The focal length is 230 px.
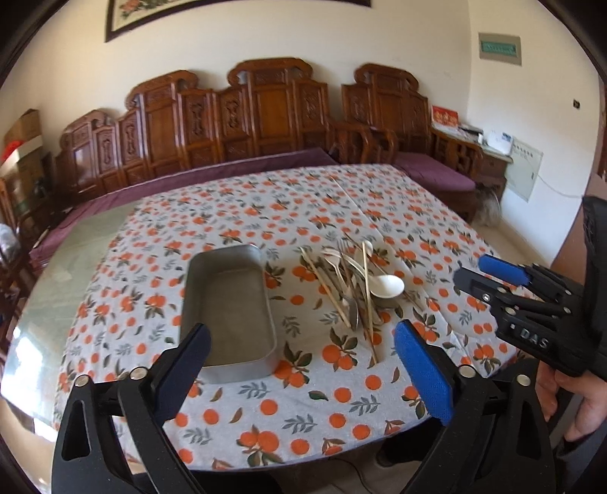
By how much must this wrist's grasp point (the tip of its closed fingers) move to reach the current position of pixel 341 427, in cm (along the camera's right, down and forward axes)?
(4.4, 15.9, 8.4)

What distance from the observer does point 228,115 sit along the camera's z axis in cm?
115.9

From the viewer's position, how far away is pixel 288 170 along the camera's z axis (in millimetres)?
796

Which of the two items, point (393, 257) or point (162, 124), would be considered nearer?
point (393, 257)

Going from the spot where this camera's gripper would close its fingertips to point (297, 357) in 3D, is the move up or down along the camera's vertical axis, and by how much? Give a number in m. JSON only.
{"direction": "down", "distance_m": 0.095}

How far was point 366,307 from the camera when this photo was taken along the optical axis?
1.138ft

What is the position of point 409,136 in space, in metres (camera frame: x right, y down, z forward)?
(0.765, -0.878, 1.397)

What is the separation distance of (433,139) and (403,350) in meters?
1.818

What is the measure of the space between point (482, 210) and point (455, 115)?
0.798 m

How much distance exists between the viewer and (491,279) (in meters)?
0.135

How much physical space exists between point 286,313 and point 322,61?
5.078ft

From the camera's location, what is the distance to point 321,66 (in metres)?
1.120

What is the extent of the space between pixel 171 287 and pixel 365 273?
0.349 m

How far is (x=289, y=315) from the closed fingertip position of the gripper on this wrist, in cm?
21.7

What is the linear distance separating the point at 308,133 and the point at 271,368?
1.383 m

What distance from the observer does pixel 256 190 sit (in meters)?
0.670

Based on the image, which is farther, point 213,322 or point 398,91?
point 398,91

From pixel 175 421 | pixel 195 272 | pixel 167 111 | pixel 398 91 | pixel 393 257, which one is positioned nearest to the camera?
pixel 175 421

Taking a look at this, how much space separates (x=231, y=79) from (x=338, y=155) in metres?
0.818

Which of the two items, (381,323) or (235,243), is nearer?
(381,323)

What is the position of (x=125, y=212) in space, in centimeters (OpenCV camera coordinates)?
(-62.2, -16.1, 63.0)

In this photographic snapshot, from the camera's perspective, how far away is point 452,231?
50.3 centimetres

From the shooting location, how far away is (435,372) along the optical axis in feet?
0.234

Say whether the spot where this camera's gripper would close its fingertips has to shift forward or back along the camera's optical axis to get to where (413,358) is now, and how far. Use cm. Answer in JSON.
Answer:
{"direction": "back", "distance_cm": 3.9}

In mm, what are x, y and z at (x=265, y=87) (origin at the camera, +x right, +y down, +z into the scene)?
(-225, -1025, 1119)

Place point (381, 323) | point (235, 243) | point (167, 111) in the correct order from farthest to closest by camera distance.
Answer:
1. point (167, 111)
2. point (235, 243)
3. point (381, 323)

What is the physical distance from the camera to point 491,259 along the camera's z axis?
173 mm
